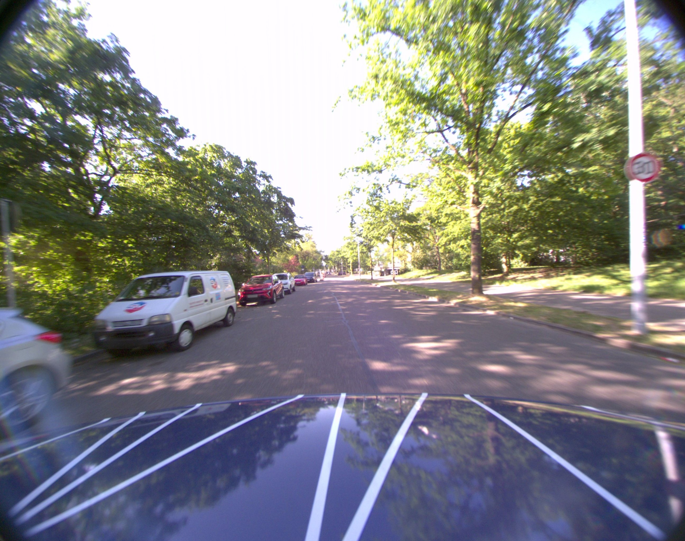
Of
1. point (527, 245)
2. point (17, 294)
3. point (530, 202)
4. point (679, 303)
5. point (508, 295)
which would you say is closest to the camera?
point (17, 294)

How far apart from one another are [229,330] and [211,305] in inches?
52.2

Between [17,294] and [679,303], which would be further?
[679,303]

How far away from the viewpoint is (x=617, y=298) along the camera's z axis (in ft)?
30.5

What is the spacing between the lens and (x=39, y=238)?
23.6 feet

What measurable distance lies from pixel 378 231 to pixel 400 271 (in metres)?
23.8

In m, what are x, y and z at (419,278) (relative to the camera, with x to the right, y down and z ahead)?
(9.97, 0.64, 31.96)

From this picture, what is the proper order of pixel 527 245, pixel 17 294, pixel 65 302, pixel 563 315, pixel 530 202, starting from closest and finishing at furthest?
pixel 17 294 → pixel 65 302 → pixel 563 315 → pixel 530 202 → pixel 527 245

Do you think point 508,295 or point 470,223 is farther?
point 508,295

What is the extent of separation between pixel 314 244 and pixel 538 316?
59026 mm

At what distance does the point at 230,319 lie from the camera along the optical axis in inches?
300

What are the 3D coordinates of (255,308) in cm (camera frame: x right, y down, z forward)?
(-449, 179, 1230)

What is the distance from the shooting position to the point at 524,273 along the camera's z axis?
1955cm

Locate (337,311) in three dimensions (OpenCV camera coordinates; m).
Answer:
(-0.28, 1.59, 9.90)

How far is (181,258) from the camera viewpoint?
10604 mm

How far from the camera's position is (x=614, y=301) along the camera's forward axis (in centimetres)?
887

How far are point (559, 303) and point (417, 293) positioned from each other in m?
6.89

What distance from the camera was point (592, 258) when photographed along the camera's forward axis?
16462 mm

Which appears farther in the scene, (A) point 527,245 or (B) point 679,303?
(A) point 527,245

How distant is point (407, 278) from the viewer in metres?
33.3

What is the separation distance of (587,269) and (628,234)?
318cm

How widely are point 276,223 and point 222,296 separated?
1674 centimetres

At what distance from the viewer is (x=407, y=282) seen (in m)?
26.0
